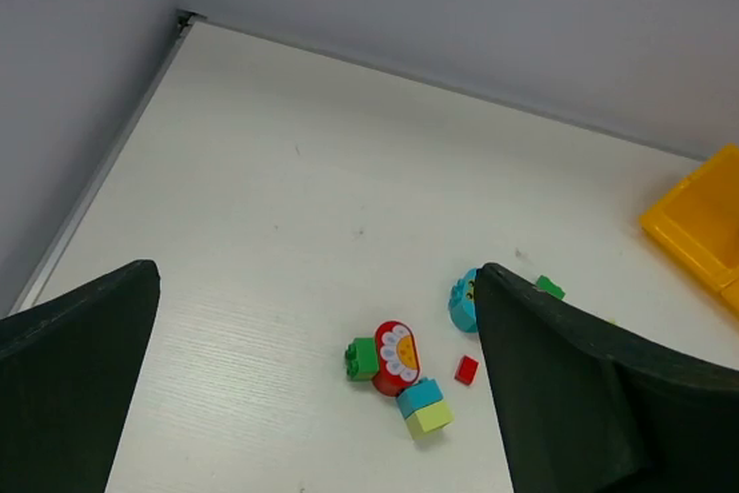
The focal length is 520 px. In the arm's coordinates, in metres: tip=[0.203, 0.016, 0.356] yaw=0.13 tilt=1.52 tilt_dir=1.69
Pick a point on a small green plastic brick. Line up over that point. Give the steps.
Small green plastic brick: at (362, 358)
Spot straight below the gripper: (247, 479)
Error right in the image ≈ 0.091 m
Error up in the image ≈ 0.097 m
Image right, in the arm's axes = (cos(yaw), sin(yaw)) = (cos(0.13), sin(0.13)) = (0.992, 0.130)
Image up, in the arm's axes = (-sin(yaw), cos(yaw)) = (-0.130, 0.992)
Move = error right × image right + error up × image up = 0.091 × (0.992, 0.130) + 0.097 × (-0.130, 0.992) = (0.078, 0.108) m
New position = tip + move = (0.203, 0.016) + (0.078, 0.108) = (0.281, 0.124) m
Distance to move = √(0.078² + 0.108²) = 0.133 m
Lined up already (within 0.02 m)? 0.133 ≥ 0.02, so no
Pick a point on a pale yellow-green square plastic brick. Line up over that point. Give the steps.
Pale yellow-green square plastic brick: at (436, 414)
Spot straight below the gripper: (247, 479)
Error right in the image ≈ 0.158 m
Error up in the image ≈ 0.051 m
Image right, in the arm's axes = (cos(yaw), sin(yaw)) = (cos(0.13), sin(0.13)) = (0.992, 0.130)
Image up, in the arm's axes = (-sin(yaw), cos(yaw)) = (-0.130, 0.992)
Move = error right × image right + error up × image up = 0.158 × (0.992, 0.130) + 0.051 × (-0.130, 0.992) = (0.150, 0.071) m
New position = tip + move = (0.203, 0.016) + (0.150, 0.071) = (0.353, 0.087) m
Distance to move = √(0.150² + 0.071²) = 0.166 m
Lined up already (within 0.02 m)? 0.166 ≥ 0.02, so no
